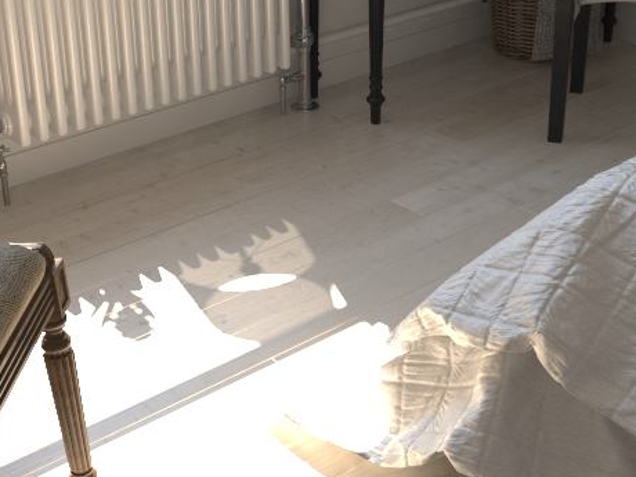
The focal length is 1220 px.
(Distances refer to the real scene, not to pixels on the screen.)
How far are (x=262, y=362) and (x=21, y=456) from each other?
18.4 inches

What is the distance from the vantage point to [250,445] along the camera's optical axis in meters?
2.03

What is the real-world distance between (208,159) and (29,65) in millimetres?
551

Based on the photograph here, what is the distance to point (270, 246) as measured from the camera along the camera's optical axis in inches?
104

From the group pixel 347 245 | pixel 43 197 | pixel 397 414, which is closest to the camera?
pixel 397 414

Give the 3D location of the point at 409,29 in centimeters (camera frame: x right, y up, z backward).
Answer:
(28, 63, -366)

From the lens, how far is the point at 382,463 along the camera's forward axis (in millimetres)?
1878

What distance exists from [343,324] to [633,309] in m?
0.77

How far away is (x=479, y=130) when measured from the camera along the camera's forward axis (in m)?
3.21

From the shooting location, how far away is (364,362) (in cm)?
215

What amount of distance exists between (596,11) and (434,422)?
2015 millimetres

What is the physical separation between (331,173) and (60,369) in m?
1.32

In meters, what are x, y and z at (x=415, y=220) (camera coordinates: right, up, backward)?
(0.22, 0.04, -2.75)

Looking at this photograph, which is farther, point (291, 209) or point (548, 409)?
point (291, 209)

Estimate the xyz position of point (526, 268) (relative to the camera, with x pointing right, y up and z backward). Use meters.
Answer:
(0.30, -0.04, -1.77)

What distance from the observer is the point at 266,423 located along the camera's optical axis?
6.84 ft

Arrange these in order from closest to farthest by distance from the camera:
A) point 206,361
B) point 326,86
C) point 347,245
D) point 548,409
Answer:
point 548,409
point 206,361
point 347,245
point 326,86

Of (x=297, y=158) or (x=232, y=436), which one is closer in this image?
(x=232, y=436)

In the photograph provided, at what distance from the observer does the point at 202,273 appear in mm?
2550

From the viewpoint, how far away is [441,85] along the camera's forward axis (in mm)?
3513

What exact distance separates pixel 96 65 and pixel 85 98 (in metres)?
0.10

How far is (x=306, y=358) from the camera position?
226 centimetres

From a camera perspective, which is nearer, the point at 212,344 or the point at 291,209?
the point at 212,344
